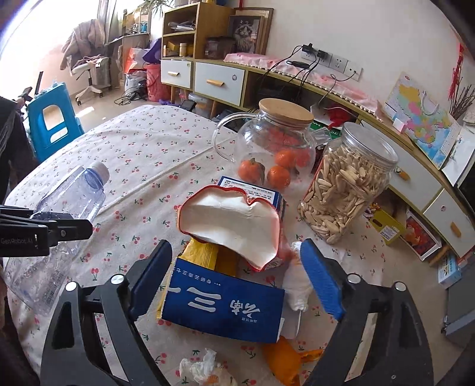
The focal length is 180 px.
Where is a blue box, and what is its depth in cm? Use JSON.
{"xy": [252, 190], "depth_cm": 26.4}
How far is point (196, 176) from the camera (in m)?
0.299
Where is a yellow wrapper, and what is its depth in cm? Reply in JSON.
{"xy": [202, 252], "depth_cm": 19.1}
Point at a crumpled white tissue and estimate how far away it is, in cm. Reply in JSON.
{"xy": [297, 282], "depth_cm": 16.3}
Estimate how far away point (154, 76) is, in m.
1.177
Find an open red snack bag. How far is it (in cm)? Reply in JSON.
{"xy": [232, 226], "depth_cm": 14.6}
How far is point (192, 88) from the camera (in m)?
0.986
